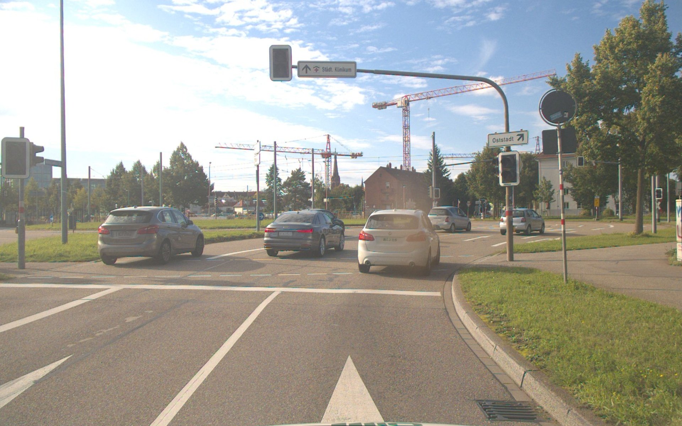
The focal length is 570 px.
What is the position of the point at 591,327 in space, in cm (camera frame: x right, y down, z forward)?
(277, 127, 650)

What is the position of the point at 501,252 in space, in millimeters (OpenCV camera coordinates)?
(5459, 1443, 20213)

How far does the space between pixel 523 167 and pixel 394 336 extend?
40.5 feet

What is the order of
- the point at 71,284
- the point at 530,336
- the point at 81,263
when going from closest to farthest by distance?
1. the point at 530,336
2. the point at 71,284
3. the point at 81,263

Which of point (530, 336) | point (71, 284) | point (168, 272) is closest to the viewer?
point (530, 336)

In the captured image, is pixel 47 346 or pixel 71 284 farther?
pixel 71 284

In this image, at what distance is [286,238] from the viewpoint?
17770 millimetres

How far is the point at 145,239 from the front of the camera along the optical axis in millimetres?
14967

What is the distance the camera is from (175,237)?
16278mm

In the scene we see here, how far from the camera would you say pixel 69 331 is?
7.25 meters

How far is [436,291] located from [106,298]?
236 inches

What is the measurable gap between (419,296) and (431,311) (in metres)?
1.61

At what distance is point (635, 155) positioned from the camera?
83.2ft

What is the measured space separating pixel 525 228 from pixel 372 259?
20.4 meters

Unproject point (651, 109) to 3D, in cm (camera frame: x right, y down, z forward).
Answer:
(1234, -387, 2320)

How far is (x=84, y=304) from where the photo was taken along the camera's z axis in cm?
924

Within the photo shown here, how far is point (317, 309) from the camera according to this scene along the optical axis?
897 cm

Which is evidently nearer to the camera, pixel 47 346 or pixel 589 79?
pixel 47 346

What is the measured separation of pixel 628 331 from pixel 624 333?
11 cm

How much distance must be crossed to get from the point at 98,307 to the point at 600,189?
72.6 meters

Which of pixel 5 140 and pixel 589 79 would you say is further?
pixel 589 79

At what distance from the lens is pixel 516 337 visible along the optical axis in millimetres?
6408

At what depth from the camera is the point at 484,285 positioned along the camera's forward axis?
1027 cm
